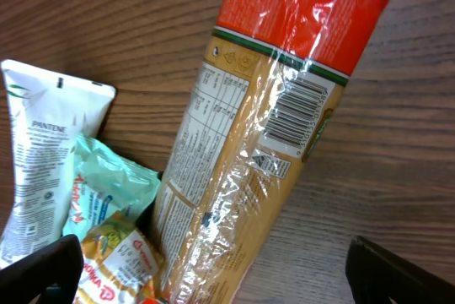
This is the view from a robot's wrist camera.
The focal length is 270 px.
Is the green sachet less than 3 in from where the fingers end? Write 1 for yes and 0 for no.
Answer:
0
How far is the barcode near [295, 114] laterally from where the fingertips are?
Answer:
Right by 1.7 in
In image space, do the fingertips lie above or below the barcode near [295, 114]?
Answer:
Below
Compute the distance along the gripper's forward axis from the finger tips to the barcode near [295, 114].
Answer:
~2.7 in
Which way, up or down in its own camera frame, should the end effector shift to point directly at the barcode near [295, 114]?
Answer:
Up
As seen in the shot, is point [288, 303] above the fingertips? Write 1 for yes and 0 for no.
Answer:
0
